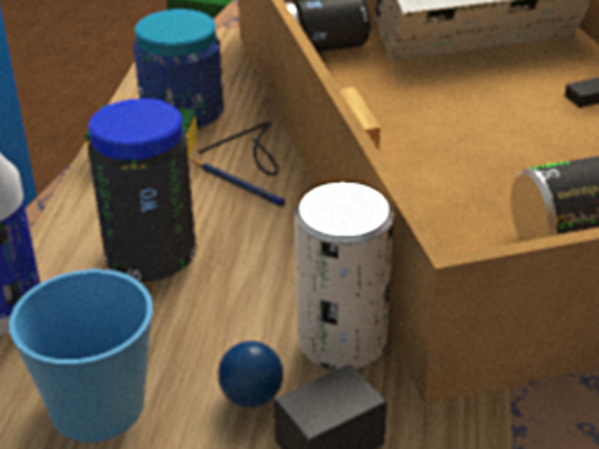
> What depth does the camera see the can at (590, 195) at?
0.767 metres
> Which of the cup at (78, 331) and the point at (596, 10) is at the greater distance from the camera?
The point at (596, 10)
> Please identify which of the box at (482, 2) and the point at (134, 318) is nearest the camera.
The point at (134, 318)
